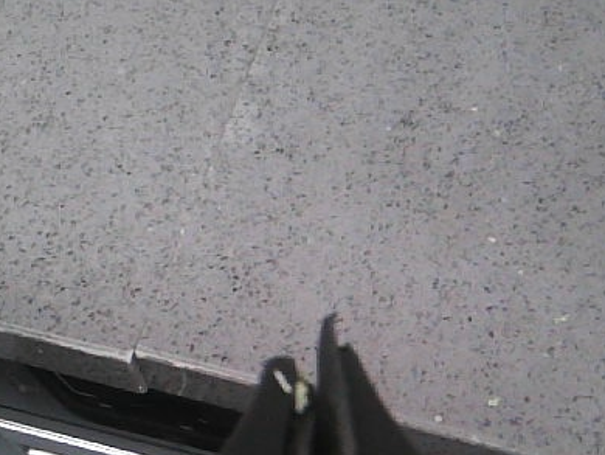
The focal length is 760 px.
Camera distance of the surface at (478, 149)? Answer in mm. 359
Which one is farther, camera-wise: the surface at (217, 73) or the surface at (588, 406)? surface at (217, 73)
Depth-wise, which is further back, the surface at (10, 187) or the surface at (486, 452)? surface at (10, 187)
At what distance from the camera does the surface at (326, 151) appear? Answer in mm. 355
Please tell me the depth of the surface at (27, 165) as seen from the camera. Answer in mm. 354
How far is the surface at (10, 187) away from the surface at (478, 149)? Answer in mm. 217
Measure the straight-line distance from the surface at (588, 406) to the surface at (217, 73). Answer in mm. 226
